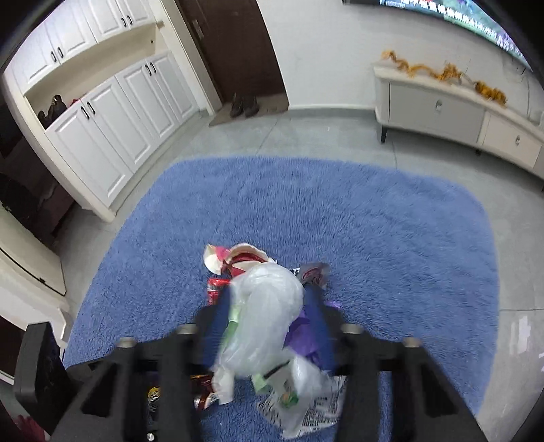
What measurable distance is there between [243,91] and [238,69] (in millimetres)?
267

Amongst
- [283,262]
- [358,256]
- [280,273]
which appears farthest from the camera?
[283,262]

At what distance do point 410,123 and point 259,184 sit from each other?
3.423 ft

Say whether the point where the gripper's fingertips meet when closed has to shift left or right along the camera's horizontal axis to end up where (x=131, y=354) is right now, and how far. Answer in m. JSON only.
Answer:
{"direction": "left", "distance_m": 0.054}

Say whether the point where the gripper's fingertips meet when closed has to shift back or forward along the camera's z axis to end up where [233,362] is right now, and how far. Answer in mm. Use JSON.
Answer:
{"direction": "back", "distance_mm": 37}

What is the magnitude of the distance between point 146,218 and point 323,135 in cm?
113.6

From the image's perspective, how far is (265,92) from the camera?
1725 mm

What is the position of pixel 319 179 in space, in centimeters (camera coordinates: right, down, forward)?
(6.4, -7.3, 25.4)

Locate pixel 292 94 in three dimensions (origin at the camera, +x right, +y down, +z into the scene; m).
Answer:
(0.162, -0.981, 1.189)

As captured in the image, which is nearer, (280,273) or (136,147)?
(280,273)

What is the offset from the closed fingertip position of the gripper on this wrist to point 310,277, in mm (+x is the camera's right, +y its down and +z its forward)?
(32, -5, 32)

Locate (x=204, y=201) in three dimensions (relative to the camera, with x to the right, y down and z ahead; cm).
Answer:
(-9.4, -5.3, 29.5)

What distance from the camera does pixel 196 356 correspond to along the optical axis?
0.213 ft

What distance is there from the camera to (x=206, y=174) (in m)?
0.334

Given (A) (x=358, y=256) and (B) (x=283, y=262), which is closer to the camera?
(A) (x=358, y=256)

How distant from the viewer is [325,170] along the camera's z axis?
0.259 meters

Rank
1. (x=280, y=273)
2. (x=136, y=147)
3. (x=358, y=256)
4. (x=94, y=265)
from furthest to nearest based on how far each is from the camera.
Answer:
(x=136, y=147)
(x=94, y=265)
(x=358, y=256)
(x=280, y=273)

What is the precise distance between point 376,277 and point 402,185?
4.96 inches

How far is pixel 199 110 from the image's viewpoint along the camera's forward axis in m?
1.896

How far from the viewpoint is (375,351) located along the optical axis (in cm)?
6.2

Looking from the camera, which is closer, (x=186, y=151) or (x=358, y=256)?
(x=358, y=256)

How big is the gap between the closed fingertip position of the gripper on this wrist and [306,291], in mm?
26

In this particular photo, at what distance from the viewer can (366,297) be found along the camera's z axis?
0.535ft

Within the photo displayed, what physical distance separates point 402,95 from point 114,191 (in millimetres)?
1955

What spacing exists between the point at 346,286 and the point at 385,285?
37 millimetres

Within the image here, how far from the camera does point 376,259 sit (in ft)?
0.584

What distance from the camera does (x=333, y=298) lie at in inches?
6.80
